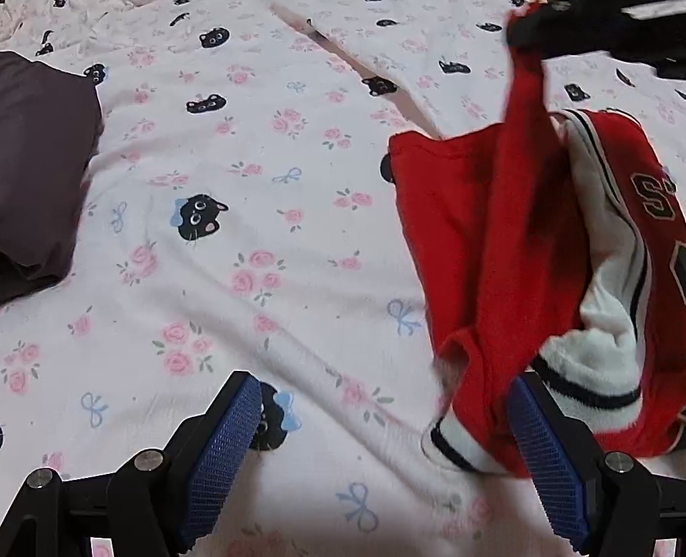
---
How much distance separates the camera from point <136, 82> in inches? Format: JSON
{"estimate_in": 12.2}

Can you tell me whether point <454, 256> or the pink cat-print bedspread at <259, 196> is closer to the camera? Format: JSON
{"estimate": "point <454, 256>"}

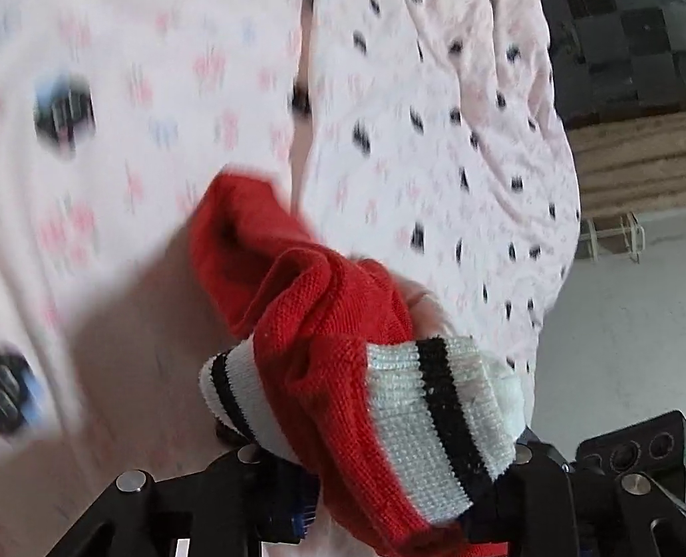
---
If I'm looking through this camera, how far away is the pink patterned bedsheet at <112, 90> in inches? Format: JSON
{"estimate_in": 5.9}

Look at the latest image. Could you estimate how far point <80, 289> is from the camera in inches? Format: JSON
{"estimate_in": 5.2}

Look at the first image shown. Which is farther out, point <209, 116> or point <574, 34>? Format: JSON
{"estimate": "point <209, 116>"}

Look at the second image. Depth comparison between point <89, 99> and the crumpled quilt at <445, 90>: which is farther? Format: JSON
{"estimate": "crumpled quilt at <445, 90>"}

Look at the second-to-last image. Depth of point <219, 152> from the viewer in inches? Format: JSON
{"estimate_in": 9.9}

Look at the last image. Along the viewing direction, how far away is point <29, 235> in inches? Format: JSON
{"estimate_in": 4.5}

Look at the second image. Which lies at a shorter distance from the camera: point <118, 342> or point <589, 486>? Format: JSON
{"estimate": "point <589, 486>"}

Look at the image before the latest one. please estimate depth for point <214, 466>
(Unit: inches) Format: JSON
{"estimate_in": 3.3}

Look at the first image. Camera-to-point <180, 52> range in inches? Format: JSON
{"estimate_in": 13.8}

